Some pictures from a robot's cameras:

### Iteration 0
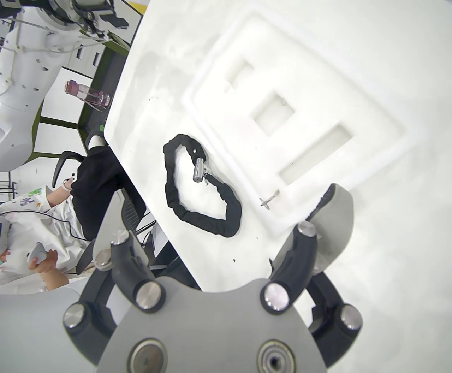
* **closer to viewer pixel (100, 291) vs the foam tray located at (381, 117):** pixel (100, 291)
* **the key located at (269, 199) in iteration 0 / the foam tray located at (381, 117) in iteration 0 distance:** 16.4 cm

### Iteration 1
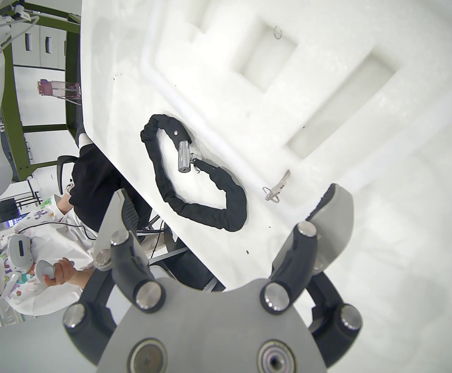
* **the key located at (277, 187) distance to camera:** 17.0 cm
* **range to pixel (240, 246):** 29.0 cm
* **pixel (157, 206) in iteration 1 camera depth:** 40.6 cm
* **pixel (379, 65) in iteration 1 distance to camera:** 10.9 cm

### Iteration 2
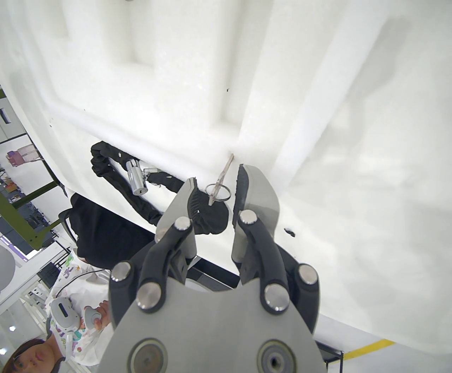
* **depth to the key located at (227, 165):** 13.4 cm

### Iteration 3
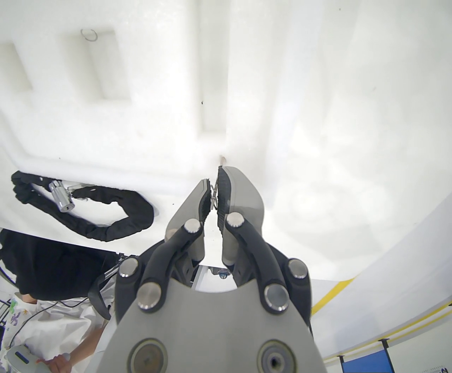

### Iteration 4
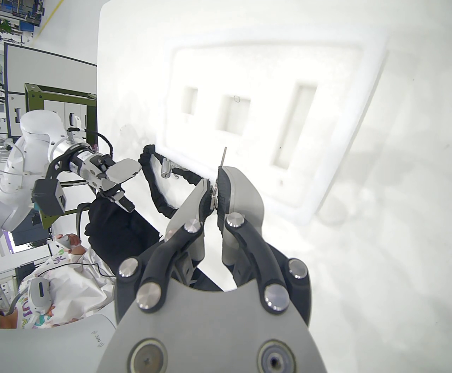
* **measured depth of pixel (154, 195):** 42.2 cm
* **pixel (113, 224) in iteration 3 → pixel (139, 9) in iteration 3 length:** 31.4 cm

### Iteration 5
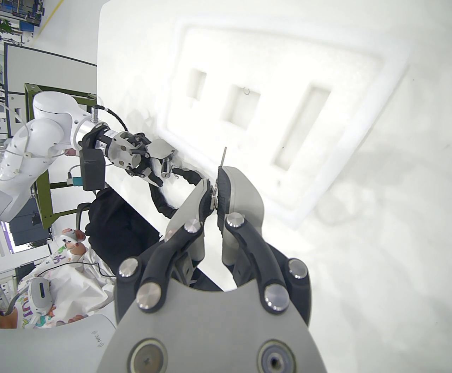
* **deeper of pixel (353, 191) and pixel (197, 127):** pixel (197, 127)
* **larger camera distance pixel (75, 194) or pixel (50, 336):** pixel (75, 194)
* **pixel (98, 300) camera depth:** 68.8 cm
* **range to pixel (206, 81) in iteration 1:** 19.0 cm
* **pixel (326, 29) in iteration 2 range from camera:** 7.1 cm
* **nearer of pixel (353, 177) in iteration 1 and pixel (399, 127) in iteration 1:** pixel (399, 127) in iteration 1
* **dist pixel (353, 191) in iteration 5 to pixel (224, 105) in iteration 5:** 20.2 cm
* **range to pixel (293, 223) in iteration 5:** 19.9 cm
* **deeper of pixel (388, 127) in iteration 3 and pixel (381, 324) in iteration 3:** pixel (381, 324) in iteration 3
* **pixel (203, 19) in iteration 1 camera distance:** 20.1 cm
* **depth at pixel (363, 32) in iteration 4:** 13.9 cm
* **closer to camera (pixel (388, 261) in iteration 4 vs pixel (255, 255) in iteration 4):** pixel (255, 255) in iteration 4
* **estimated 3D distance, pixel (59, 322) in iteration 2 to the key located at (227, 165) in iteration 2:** 96.8 cm
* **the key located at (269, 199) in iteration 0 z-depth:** 24.3 cm
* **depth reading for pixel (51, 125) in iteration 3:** 16.1 cm
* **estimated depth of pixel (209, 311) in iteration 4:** 5.4 cm
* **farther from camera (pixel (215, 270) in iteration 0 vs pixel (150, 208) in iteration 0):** pixel (150, 208) in iteration 0
